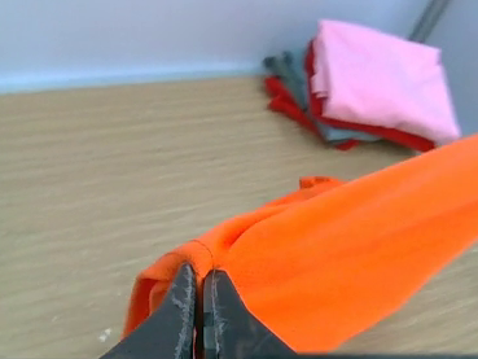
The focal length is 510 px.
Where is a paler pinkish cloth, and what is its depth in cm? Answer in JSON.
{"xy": [378, 78], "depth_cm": 82.9}
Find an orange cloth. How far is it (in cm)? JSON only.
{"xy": [333, 255], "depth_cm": 17.7}
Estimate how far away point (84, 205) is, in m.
0.69
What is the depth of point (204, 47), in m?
0.91
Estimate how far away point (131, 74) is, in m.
0.88
